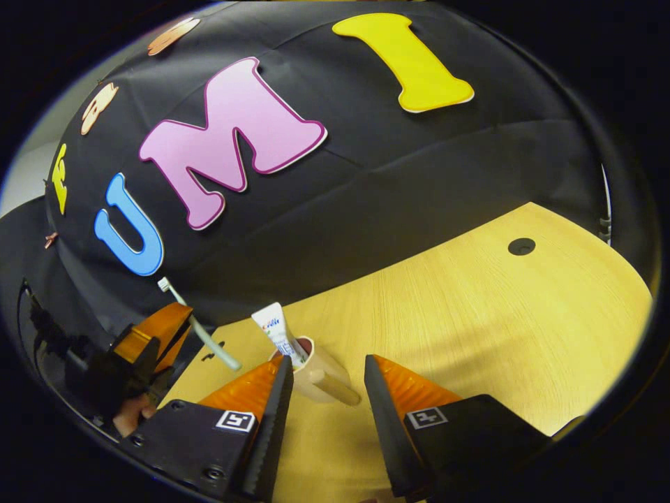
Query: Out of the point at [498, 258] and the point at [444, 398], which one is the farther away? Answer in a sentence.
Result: The point at [498, 258] is the farther one.
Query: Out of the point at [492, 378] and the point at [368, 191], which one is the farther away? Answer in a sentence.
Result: The point at [368, 191] is the farther one.
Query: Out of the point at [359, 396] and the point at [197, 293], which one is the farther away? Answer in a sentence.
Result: The point at [197, 293] is the farther one.
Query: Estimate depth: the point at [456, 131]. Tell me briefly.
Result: 31.0 cm or so.
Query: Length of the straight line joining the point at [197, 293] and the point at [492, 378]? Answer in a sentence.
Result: I'd say 71.8 cm.
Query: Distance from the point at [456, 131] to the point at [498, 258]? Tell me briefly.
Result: approx 26.7 cm
